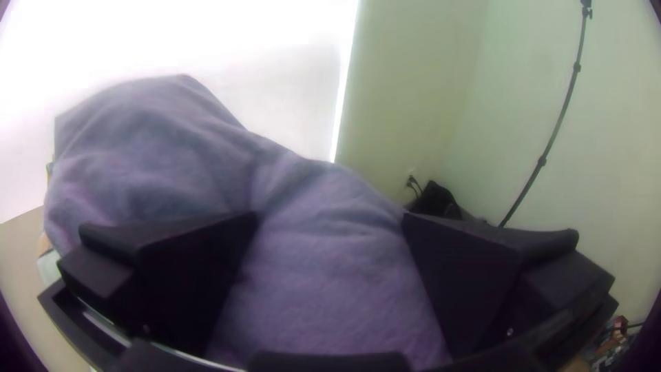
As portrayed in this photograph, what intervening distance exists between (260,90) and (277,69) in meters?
0.063

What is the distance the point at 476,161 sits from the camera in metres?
1.266

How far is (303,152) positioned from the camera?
692mm

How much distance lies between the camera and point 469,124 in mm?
1230

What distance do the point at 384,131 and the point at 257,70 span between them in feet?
1.796

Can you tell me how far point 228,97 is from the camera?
0.473 metres

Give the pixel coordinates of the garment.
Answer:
[331, 275]

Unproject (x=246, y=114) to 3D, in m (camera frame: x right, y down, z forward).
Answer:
(-0.197, -0.102, 0.519)

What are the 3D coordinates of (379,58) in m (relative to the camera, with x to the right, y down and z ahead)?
(0.150, -0.307, 0.678)

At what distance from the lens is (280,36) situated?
0.470 m

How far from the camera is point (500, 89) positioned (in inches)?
40.38

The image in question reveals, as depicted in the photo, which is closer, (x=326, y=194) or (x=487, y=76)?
(x=326, y=194)

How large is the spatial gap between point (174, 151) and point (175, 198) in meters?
0.032

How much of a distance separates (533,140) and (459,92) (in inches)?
20.78

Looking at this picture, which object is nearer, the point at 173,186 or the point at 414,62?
the point at 173,186

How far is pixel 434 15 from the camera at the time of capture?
28.12 inches

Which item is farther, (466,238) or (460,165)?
(460,165)

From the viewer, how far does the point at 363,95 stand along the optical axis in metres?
0.718
